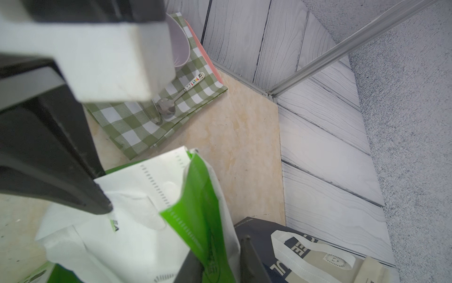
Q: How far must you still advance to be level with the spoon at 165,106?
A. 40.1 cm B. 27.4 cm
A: B
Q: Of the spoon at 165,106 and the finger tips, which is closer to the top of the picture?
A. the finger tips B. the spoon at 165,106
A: B
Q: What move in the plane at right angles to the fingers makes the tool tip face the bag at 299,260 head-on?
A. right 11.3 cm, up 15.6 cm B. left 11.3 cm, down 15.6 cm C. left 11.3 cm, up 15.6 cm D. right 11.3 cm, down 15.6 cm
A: D
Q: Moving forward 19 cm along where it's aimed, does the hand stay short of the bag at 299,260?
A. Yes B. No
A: B
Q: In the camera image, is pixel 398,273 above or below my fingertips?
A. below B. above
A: A
